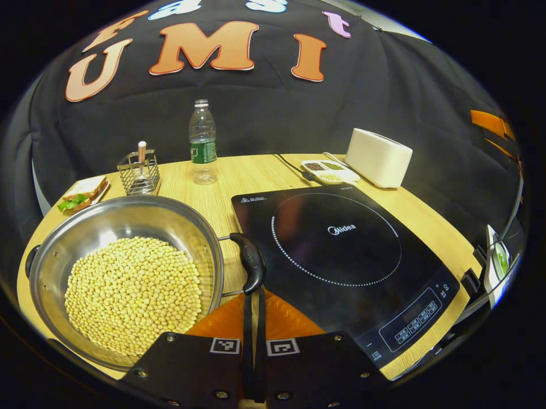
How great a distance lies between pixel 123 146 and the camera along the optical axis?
480 mm

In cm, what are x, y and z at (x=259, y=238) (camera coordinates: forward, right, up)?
(21.0, -1.5, -4.5)

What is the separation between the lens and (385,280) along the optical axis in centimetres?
16.2

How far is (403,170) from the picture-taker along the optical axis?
1.399 ft

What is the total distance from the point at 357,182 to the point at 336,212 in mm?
277

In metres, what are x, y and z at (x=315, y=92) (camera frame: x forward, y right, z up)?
(0.601, 0.189, 0.522)

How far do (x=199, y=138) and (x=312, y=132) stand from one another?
528mm

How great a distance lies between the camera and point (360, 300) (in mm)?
142

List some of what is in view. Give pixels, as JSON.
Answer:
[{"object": "sandwich", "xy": [83, 196]}]

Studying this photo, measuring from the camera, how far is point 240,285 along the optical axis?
195 millimetres

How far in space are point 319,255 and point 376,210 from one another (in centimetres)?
16.9

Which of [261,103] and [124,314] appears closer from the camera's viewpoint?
[124,314]

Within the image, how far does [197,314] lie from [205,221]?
0.12m

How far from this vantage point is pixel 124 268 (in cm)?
16.7

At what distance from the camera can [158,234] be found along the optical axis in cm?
22.5

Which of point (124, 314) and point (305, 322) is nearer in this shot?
point (305, 322)

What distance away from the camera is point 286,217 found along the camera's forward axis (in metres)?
0.25

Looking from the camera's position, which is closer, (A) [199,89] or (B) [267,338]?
(B) [267,338]
